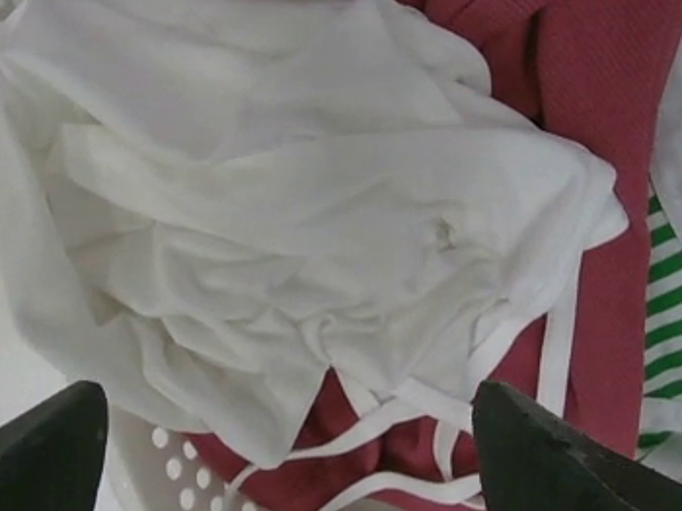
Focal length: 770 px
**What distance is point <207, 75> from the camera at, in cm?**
19.2 cm

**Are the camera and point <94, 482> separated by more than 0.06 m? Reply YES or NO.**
YES

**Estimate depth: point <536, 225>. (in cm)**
20.9 cm

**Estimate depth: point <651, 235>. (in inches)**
9.4 in

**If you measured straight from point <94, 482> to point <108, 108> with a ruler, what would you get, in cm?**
9.8 cm

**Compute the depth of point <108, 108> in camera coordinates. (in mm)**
192 mm

